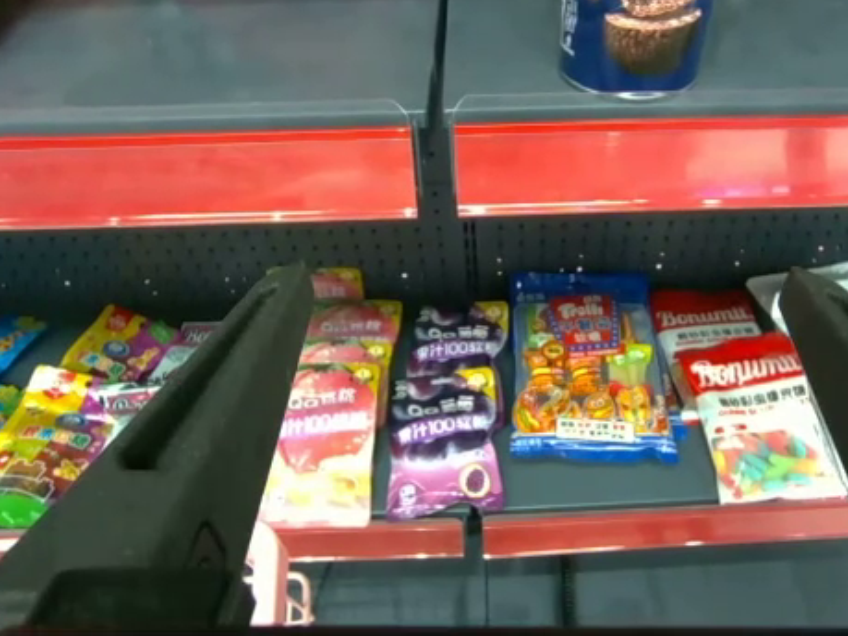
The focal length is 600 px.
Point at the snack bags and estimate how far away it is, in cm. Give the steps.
Position in the image: (590, 368)
Edge pixels: (515, 366), (664, 368)
Span in the image = sqrt((664 - 515)^2 + (368 - 366)^2) = 149 px
Actual span ≈ 16.0 cm
Distance from the camera = focal length * actual span / span in the image = 600 * 16.0 / 149 = 64.4 cm
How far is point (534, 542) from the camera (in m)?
0.573
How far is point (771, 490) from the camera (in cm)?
57.3
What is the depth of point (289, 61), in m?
0.291
